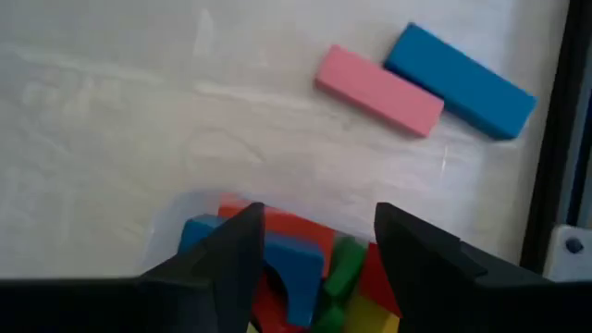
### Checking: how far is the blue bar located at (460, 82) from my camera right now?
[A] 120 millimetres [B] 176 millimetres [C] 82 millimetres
B

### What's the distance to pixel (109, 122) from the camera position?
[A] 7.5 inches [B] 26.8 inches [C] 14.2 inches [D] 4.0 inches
A

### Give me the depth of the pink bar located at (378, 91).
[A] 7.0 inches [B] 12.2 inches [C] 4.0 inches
A

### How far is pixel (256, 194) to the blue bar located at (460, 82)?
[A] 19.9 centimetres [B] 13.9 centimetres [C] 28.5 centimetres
B

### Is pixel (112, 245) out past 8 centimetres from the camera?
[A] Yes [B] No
A

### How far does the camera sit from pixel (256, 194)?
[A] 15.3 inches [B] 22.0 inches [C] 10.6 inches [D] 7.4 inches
D

